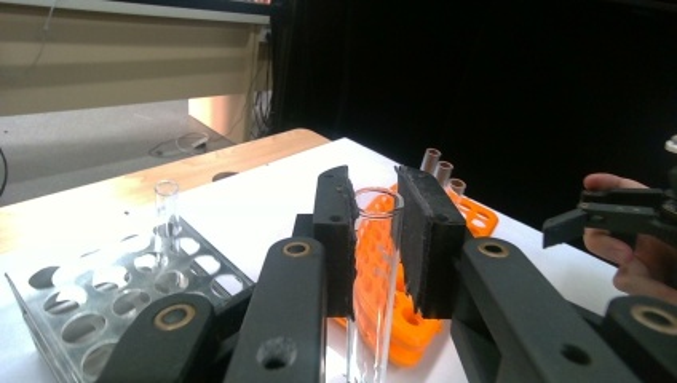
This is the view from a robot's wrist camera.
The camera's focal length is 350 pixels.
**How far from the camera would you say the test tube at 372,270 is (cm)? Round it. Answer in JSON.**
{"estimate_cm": 9}

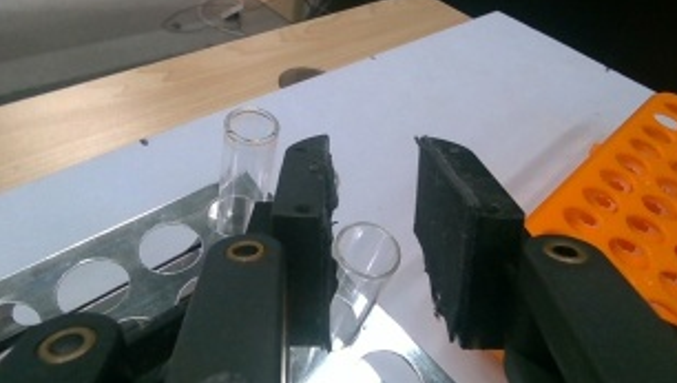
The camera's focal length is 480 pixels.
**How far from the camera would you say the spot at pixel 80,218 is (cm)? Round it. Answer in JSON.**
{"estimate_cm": 23}

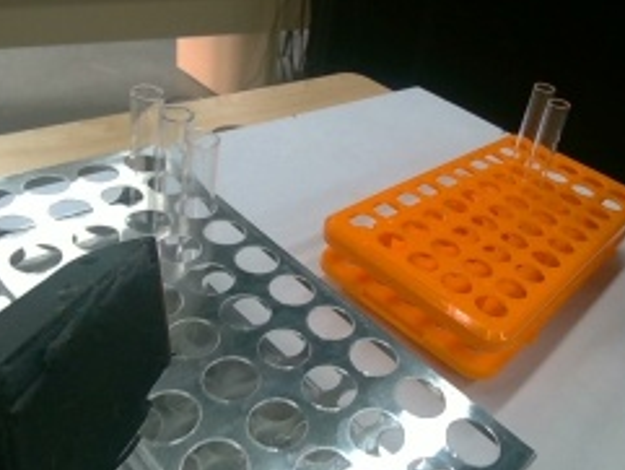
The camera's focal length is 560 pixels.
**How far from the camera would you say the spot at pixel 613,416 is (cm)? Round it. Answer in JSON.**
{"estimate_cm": 29}

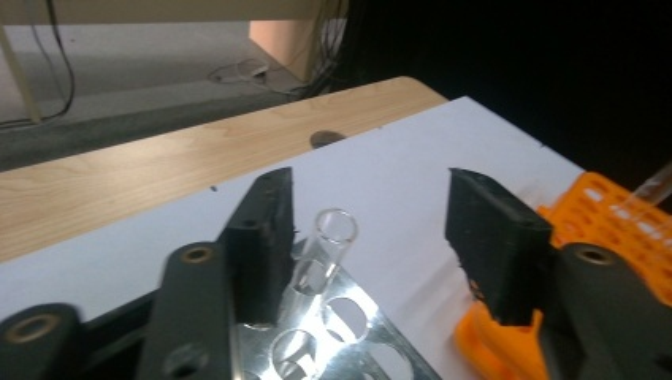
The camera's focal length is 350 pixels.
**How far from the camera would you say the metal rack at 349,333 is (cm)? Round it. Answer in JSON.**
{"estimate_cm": 13}

